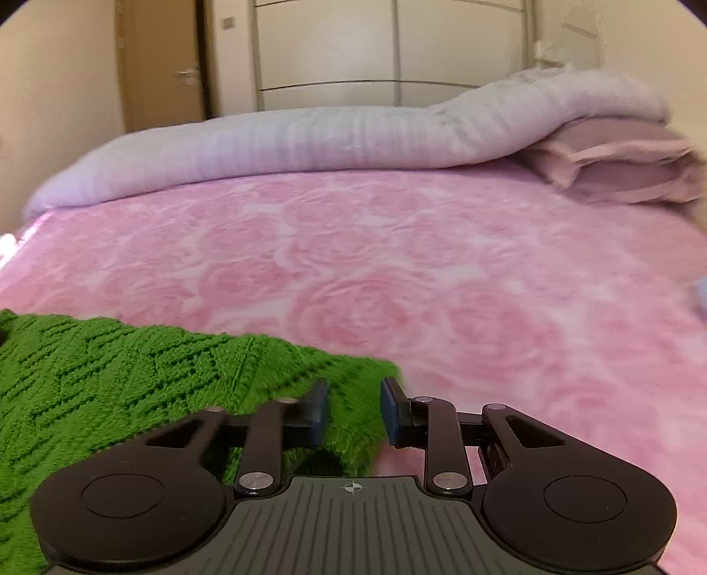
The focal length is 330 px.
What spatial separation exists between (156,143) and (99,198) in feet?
0.767

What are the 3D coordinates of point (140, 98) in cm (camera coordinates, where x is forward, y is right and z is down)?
(164.5, -148.6, -147.3)

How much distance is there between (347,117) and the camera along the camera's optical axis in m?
0.653

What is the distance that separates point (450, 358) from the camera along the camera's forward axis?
0.208 meters

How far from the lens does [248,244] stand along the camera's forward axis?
0.400 meters

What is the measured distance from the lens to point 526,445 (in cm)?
7.1

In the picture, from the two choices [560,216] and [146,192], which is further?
[146,192]

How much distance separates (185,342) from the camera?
0.158 meters

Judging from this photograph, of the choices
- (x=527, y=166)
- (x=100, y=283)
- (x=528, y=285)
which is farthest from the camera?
(x=527, y=166)

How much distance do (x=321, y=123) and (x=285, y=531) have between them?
2.435 ft

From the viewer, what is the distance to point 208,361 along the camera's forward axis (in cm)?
14.7

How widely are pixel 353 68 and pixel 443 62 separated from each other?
584mm

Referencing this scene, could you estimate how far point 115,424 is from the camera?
112 mm

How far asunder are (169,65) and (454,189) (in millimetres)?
2201

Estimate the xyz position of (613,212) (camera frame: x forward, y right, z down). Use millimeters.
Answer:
(466, 515, -180)

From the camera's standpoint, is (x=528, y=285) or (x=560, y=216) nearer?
(x=528, y=285)

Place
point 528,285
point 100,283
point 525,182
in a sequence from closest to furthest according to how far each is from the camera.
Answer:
1. point 528,285
2. point 100,283
3. point 525,182

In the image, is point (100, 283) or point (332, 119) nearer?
point (100, 283)

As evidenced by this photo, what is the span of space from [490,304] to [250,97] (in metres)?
2.204

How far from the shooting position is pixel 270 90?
1.794 m

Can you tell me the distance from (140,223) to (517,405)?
2.099 feet

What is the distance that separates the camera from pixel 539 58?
1309 millimetres

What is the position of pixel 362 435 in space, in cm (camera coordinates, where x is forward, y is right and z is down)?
(12.7, 0.6, 5.3)
